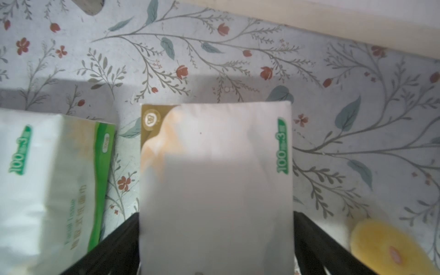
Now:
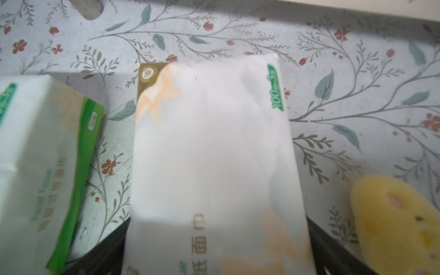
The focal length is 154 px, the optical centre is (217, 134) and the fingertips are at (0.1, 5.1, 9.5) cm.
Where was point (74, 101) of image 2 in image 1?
[87, 131]
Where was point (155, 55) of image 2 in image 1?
[164, 65]
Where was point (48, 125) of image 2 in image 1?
[66, 162]
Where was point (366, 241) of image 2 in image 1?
out of view
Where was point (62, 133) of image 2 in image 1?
[80, 164]
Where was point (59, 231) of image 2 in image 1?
[87, 244]
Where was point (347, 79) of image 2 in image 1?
[375, 108]
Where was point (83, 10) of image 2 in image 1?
[83, 5]
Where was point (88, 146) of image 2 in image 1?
[104, 166]
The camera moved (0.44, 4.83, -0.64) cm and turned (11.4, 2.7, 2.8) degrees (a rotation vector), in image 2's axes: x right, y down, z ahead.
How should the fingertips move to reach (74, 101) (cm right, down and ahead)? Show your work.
Match in image 1: (87, 131)
Lens distortion: small
With the camera's turn undone = (87, 131) rotated by (-11.4, -2.7, -2.8) degrees = (72, 170)
Disparity in y = 170 - 101 = 69 px
Pixels from centre = 170 - 134 = 36 px
Depth = (focal length * move down - pixels from centre * move ahead) / disparity = (154 * 4.83 - 36 * (-0.64)) / 69 = (743.82 - (-23.04)) / 69 = 766.86 / 69 = 11.1 cm
Right of the camera = (x - centre x) * depth / focal length = (74 - 217) * 11.1 / 154 = -10.3 cm
Down from the camera = (y - centre y) * depth / focal length = (101 - 134) * 11.1 / 154 = -2.4 cm
Offset = (right, down, depth) - fingertips = (-10.3, -2.4, 11.1) - (0.1, 5.1, 9.5) = (-10.4, -7.5, 1.6) cm
Between the fingers? no
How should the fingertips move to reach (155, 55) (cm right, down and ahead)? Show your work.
Match in image 1: (164, 65)
Lens distortion: small
With the camera's turn undone = (164, 65) rotated by (-11.4, -2.7, -2.8) degrees = (157, 101)
Disparity in y = 101 - 55 = 46 px
Pixels from centre = 101 - 134 = -33 px
Depth = (focal length * move down - pixels from centre * move ahead) / disparity = (154 * 4.83 - (-33) * (-0.64)) / 46 = (743.82 - 21.12) / 46 = 722.7 / 46 = 15.7 cm
Right of the camera ≈ -6.4 cm
Down from the camera ≈ -7.6 cm
Offset = (right, down, depth) - fingertips = (-6.4, -7.6, 15.7) - (0.1, 5.1, 9.5) = (-6.5, -12.7, 6.2) cm
Between the fingers? no
